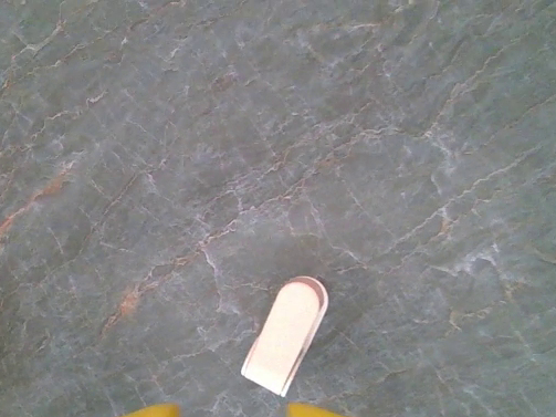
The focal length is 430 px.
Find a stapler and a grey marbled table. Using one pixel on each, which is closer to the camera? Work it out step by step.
Stapler: at (283, 335), depth ≈ 21.9 cm
Grey marbled table: at (96, 166), depth ≈ 29.2 cm
Depths: 21.9 < 29.2
Closer: stapler
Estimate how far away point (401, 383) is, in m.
0.238
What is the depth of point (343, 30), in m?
0.256
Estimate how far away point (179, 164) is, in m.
0.277
